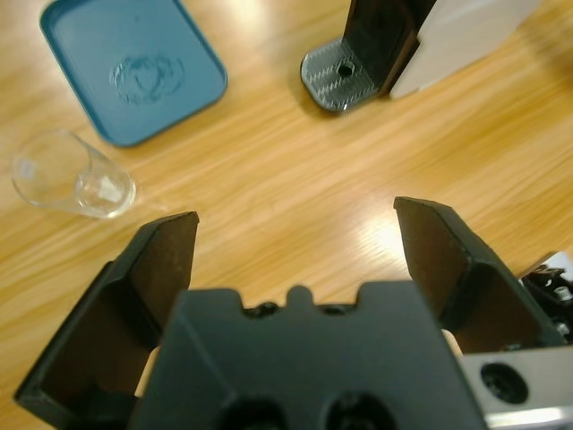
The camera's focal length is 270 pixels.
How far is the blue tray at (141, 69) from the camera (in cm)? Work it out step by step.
Physical size ≈ 16.9 cm
Opposite edges: (72, 86), (190, 20)
Size in pixels = √((190 − 72)² + (86 − 20)²) = 135 px
Distance from the camera = focal length × physical size ÷ size in pixels = 270 × 16.9 ÷ 135 = 33.8 cm
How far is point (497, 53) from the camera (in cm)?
36.4
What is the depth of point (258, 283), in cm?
31.1
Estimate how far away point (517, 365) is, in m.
0.047
